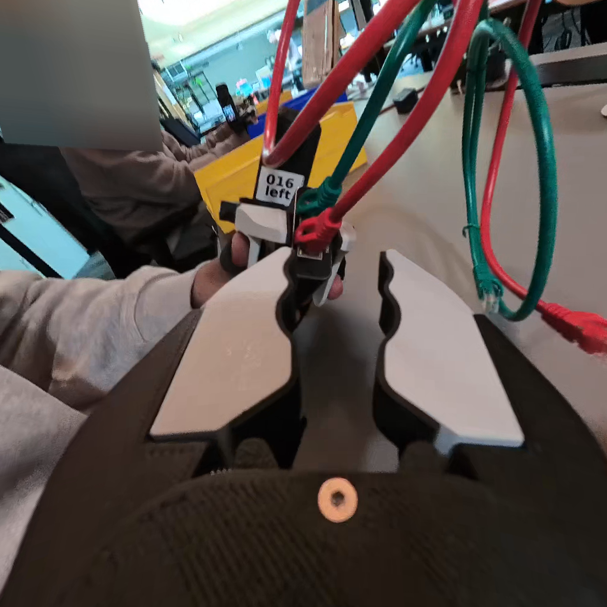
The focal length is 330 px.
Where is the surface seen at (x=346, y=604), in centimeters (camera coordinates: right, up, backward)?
(0.6, -3.7, -4.4)

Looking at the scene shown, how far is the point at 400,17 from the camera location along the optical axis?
2.94 inches

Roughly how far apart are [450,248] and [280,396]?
0.273 meters

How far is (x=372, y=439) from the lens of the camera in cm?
20.5

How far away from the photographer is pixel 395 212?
392 mm

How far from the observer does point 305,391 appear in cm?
25.8

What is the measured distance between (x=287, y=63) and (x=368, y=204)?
5167mm

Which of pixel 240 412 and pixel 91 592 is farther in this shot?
pixel 240 412

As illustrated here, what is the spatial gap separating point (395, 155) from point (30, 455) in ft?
0.991

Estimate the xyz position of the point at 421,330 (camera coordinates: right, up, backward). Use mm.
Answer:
(32, -7, -87)

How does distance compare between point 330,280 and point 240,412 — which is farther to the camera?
point 330,280

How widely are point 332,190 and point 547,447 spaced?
0.380ft

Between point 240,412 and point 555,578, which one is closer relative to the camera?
point 555,578

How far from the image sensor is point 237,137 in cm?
108.3

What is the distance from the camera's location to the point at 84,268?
15.394 feet

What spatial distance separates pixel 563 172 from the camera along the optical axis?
0.960 feet

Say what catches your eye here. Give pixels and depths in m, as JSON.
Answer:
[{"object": "red plug", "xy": [317, 227], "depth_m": 0.145}, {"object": "switch", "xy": [312, 263], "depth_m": 0.158}, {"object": "grey sleeve", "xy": [52, 312], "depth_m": 0.358}, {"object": "free green plug", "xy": [486, 289], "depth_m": 0.195}]

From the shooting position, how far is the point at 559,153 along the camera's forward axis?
31.8 cm
